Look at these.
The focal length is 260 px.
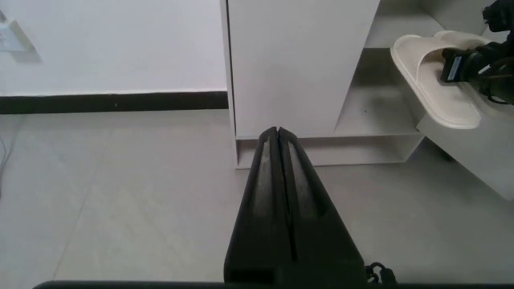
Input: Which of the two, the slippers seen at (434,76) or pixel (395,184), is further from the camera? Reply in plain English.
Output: Pixel (395,184), by depth.
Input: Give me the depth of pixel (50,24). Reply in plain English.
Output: About 59.1 centimeters from the camera.
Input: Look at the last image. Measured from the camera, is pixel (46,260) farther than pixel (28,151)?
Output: No.
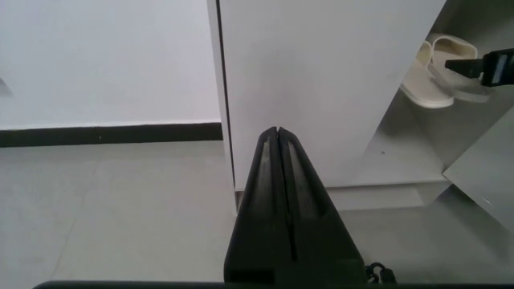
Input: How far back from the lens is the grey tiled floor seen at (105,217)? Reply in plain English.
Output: 57.9 centimeters.
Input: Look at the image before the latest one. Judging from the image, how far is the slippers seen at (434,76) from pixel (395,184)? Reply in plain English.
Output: It comes to 37.6 centimeters.
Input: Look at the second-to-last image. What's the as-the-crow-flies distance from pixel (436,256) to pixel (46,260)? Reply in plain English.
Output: ~83.7 centimeters
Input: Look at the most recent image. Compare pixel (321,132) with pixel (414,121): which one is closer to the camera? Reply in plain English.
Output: Pixel (321,132) is nearer the lens.
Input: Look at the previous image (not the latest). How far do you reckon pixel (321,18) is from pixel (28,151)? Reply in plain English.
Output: I'd say 79.2 centimeters.
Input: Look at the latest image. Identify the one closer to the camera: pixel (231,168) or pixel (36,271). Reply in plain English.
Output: Should be pixel (231,168).
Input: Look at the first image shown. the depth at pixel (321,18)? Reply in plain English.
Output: Looks like 38.5 centimeters.
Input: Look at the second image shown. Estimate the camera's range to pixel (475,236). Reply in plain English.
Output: Somewhere near 57.3 centimeters.
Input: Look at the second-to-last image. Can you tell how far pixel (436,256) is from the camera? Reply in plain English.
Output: Estimated at 56.6 centimeters.
